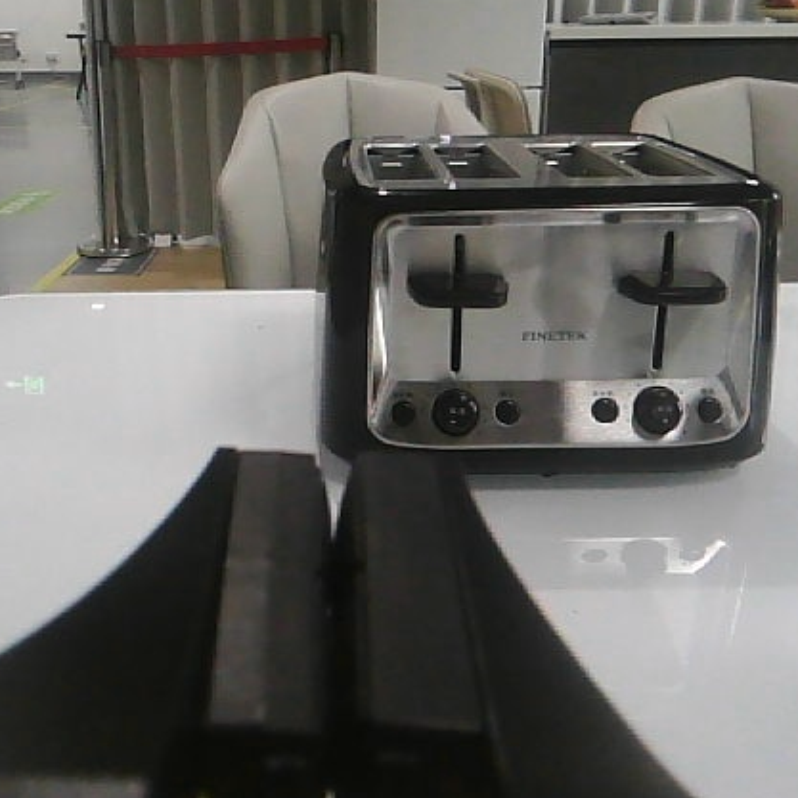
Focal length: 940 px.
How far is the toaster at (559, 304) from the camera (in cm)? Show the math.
Real size ≈ 25.0 cm
Edge pixels: (324, 304), (774, 304)
Size in the image = 774 − 324 = 450 px
Distance from the camera = focal length × real size ÷ size in the image = 940 × 25.0 ÷ 450 = 52.2 cm
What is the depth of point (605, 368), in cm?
53.5
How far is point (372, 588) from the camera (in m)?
0.088
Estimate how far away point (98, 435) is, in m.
0.628
